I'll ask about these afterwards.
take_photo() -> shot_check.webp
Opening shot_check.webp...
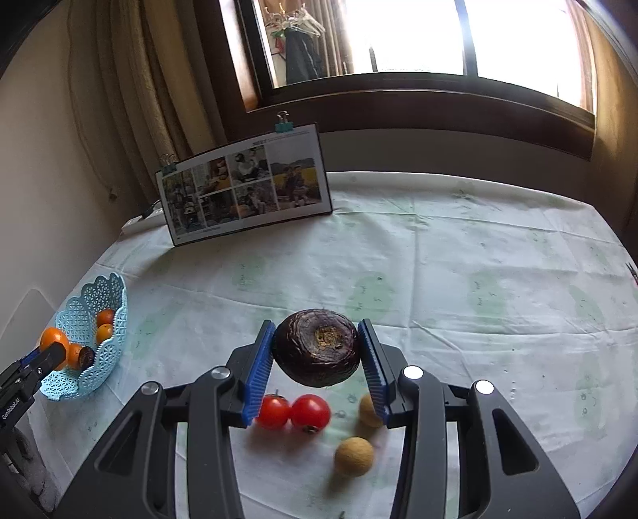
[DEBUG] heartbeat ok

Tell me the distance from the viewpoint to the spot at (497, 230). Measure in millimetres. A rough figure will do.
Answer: roughly 269 millimetres
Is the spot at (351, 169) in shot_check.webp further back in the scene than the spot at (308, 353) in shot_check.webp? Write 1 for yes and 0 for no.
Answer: 1
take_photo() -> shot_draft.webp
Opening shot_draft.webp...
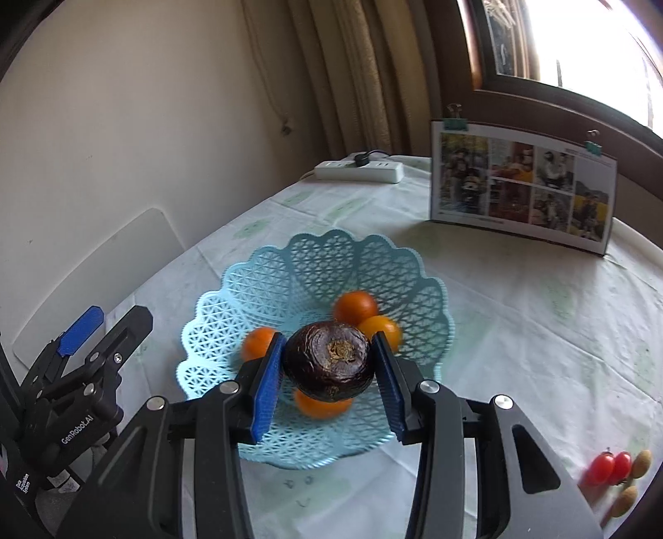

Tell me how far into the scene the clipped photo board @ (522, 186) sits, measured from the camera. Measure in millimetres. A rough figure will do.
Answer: roughly 245 millimetres
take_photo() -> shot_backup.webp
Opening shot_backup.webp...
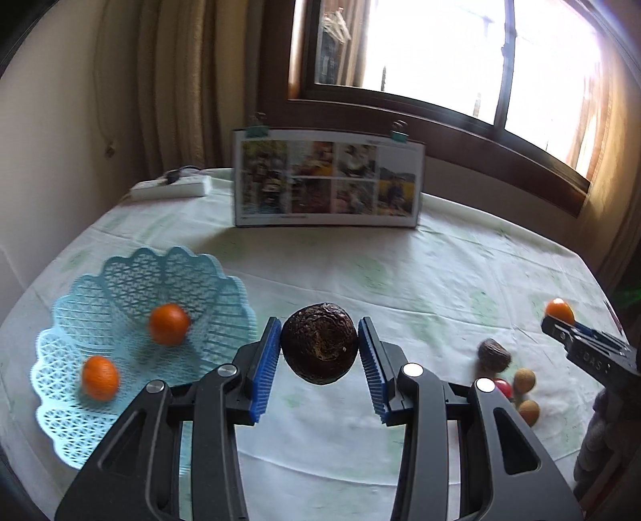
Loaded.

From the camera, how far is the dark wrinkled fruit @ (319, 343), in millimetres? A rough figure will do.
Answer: roughly 102 millimetres
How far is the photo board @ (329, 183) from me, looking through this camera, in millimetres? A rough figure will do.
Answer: roughly 343 millimetres
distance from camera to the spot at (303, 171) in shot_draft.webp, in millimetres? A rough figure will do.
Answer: roughly 845 millimetres
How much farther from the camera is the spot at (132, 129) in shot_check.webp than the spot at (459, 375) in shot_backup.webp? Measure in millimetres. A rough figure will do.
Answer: 424 millimetres
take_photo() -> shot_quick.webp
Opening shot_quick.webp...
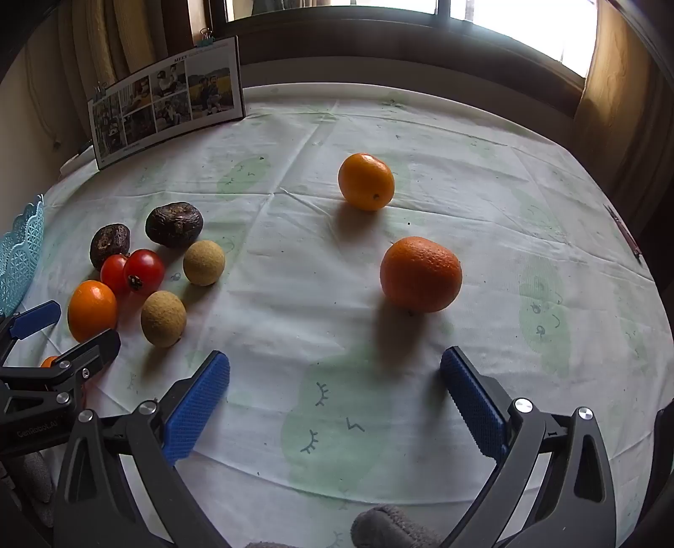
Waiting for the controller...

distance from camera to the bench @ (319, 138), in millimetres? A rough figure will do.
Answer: roughly 244 millimetres
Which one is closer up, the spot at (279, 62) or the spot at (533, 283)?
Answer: the spot at (533, 283)
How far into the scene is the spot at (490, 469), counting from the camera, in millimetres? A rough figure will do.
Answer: roughly 76 millimetres
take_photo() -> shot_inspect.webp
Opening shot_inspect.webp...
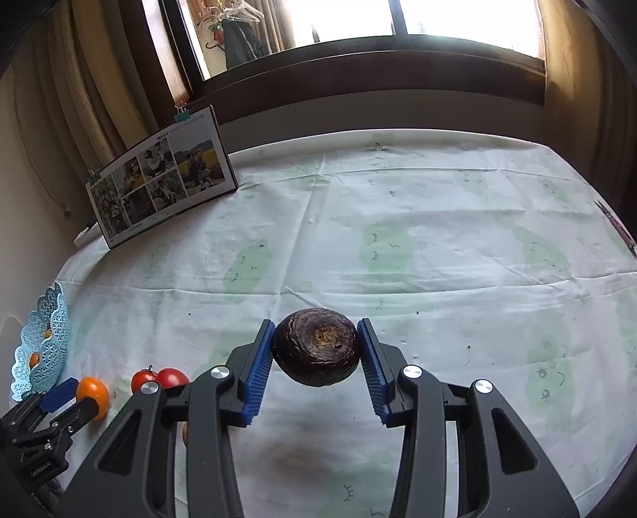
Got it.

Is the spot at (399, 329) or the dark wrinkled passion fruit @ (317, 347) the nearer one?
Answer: the dark wrinkled passion fruit @ (317, 347)
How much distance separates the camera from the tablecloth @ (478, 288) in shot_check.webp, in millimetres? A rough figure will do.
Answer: roughly 212 millimetres
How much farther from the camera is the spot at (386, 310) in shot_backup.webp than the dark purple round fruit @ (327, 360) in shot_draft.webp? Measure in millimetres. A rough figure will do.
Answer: 148 millimetres
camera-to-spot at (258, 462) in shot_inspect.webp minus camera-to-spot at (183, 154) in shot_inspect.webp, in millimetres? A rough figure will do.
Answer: roughly -204 millimetres
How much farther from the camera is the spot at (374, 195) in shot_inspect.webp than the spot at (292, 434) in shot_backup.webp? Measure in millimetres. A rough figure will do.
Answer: 107 millimetres
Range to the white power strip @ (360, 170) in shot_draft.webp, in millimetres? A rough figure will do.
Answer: roughly 466 millimetres
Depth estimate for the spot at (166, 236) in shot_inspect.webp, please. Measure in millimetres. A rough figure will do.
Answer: roughly 306 millimetres
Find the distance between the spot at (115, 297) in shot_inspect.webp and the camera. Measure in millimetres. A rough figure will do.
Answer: roughly 240 millimetres
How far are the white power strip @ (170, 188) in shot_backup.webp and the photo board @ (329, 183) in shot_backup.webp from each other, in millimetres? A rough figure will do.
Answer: roughly 314 millimetres
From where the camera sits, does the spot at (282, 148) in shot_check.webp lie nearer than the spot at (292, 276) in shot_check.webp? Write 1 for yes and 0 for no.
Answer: 0
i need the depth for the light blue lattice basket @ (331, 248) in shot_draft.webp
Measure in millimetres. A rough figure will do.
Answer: roughly 260 millimetres
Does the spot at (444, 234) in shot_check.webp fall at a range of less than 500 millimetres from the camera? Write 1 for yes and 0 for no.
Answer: 1
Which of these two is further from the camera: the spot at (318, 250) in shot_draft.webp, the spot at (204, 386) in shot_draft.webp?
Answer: the spot at (318, 250) in shot_draft.webp
